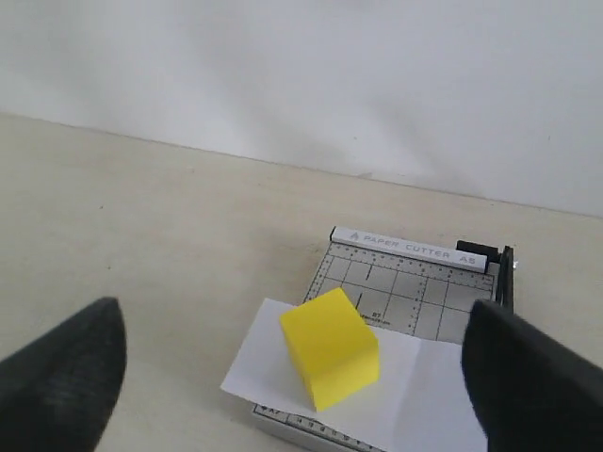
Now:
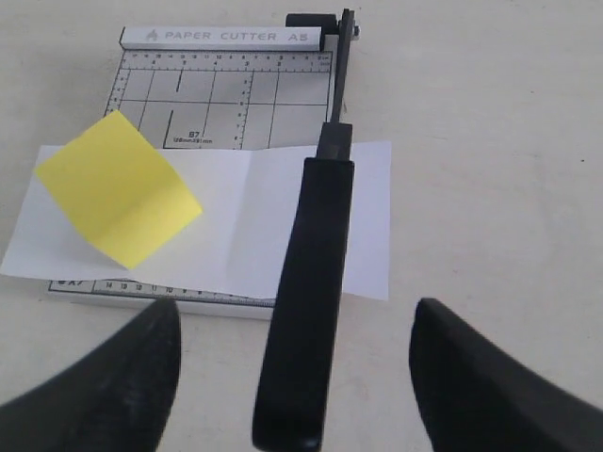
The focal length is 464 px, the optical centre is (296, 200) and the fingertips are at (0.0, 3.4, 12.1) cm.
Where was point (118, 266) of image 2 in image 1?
[309, 406]
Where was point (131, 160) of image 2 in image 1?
[347, 326]
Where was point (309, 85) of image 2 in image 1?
[473, 297]
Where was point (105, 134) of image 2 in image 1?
[330, 302]
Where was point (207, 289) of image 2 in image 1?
[378, 446]
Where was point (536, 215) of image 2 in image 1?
out of view
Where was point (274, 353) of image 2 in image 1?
out of view
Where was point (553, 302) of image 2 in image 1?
out of view
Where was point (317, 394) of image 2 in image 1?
out of view
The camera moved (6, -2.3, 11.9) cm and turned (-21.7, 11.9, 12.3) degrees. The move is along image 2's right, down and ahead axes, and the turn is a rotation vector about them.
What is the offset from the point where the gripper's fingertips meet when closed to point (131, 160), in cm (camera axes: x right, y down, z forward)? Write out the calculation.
Same point in image 1: (347, 326)
Lens distortion: small
With the camera's turn undone = (347, 326) rotated by (21.7, -11.9, -12.3) degrees = (256, 145)
Shift in x = 256 - 131 = 125 px
Pixels from centre = 256 - 296 = -40 px
Depth = (focal length × move right - pixels from centre × move ahead) / shift = (464 × 6 - (-40) × 11.9) / 125 = (2784 - (-476)) / 125 = 3260 / 125 = 26.1 cm
Right of the camera = (x - centre x) × depth / focal length = (131 - 296) × 26.1 / 464 = -9.3 cm
Down from the camera = (y - centre y) × depth / focal length = (160 - 200) × 26.1 / 464 = -2.2 cm
Offset = (right, down, depth) - fingertips = (-9.3, -2.2, 26.1) - (0.0, 3.4, 12.1) = (-9.3, -5.6, 14.0) cm
Between the fingers? no
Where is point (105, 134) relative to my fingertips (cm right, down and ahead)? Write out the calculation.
Same point in image 1: (330, 302)
Lens distortion: small
With the camera's turn undone = (330, 302) rotated by (21.7, -11.9, -12.3) degrees = (235, 126)
Shift in x = 235 - 105 = 130 px
Pixels from centre = 235 - 296 = -61 px
Depth = (focal length × move right - pixels from centre × move ahead) / shift = (464 × 6 - (-61) × 11.9) / 130 = (2784 - (-725.9)) / 130 = 3509.9 / 130 = 27.0 cm
Right of the camera = (x - centre x) × depth / focal length = (105 - 296) × 27.0 / 464 = -11.1 cm
Down from the camera = (y - centre y) × depth / focal length = (134 - 200) × 27.0 / 464 = -3.8 cm
Offset = (right, down, depth) - fingertips = (-11.1, -3.8, 27.0) - (0.0, 3.4, 12.1) = (-11.1, -7.2, 14.9) cm
Between the fingers? no
